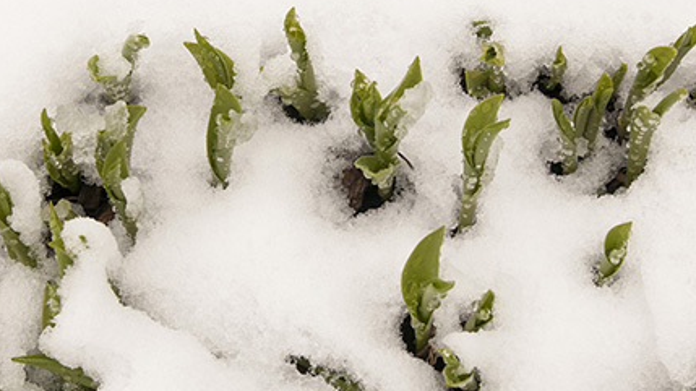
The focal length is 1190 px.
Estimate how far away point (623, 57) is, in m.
0.602
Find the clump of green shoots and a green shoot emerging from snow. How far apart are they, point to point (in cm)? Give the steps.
Clump of green shoots: pixel (219, 107), depth ≈ 53.7 cm
Green shoot emerging from snow: pixel (383, 125), depth ≈ 52.9 cm
Gap across the image ≈ 7.4 cm
Depth gap = 53.7 - 52.9 = 0.8 cm
Total distance = √(gap across the image² + depth gap²) = √(7.4² + 0.8²) = 7.4 cm
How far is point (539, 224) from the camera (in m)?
0.573
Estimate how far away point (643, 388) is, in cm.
53.2
